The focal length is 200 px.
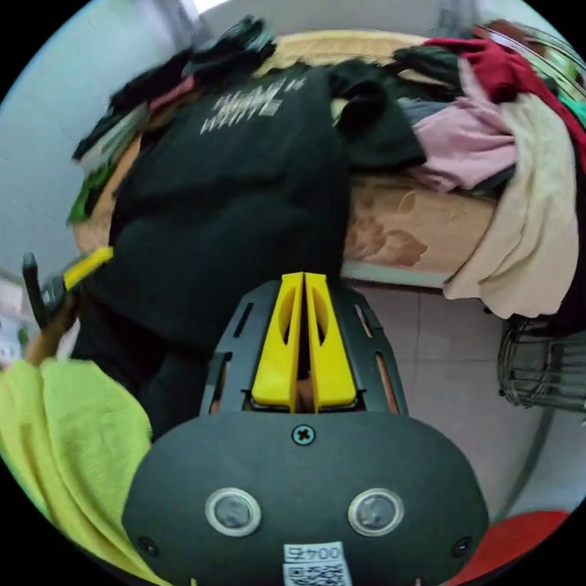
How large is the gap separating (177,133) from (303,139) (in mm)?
530

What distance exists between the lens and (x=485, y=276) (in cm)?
36.6

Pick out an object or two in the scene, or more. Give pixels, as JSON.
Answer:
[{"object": "wire basket", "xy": [555, 365]}]

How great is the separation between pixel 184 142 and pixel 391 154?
0.59 meters

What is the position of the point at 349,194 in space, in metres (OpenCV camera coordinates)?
(0.099, -0.177, 0.319)

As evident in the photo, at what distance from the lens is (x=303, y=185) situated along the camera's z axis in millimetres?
309

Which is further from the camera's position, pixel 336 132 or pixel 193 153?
pixel 193 153

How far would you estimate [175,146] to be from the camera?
468 millimetres

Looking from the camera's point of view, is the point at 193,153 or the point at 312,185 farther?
the point at 193,153

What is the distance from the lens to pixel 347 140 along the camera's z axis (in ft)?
1.01

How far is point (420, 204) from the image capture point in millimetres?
290

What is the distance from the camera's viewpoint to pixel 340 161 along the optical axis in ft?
0.98

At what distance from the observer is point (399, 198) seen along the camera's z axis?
297 millimetres

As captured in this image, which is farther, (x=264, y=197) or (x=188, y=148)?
(x=188, y=148)

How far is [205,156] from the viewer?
0.41 metres

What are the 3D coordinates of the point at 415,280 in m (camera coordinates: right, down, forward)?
(0.326, -0.032, 0.466)

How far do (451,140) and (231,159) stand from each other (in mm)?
465

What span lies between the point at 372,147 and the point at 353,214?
14.0 centimetres
